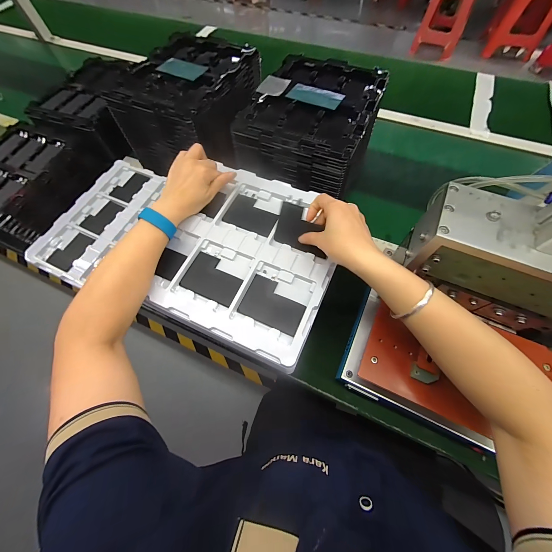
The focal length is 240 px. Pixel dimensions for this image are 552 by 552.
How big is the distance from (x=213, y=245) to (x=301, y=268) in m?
0.149

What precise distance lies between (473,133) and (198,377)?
3.885ft

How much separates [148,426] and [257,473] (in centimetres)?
11.5

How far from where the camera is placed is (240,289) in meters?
0.356

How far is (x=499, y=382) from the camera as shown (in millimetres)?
229

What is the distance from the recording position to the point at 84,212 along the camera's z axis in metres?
0.574

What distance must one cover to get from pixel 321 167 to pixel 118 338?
394mm

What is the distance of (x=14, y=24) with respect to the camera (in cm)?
111.9

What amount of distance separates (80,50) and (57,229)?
1.015 metres

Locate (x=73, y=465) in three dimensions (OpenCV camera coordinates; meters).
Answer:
(-0.164, 0.153, 0.197)

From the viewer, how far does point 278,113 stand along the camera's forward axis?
43.6cm

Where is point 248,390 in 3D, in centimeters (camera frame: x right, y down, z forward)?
(-11.3, 46.7, 99.7)

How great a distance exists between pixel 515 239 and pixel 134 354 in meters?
1.064

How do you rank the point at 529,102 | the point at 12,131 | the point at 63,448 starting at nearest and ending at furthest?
1. the point at 63,448
2. the point at 12,131
3. the point at 529,102

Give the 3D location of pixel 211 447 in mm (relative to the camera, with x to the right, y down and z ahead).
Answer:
(-209, 560, 795)

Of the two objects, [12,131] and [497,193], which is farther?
[12,131]

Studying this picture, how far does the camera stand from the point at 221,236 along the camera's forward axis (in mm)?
393

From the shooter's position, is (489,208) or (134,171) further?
(134,171)

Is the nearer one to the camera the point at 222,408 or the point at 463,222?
the point at 463,222

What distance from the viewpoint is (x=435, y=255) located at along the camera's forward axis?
0.275m

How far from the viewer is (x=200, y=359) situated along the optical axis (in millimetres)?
1109

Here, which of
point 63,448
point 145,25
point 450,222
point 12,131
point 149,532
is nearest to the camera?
point 149,532

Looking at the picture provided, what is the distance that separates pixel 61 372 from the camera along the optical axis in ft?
0.849
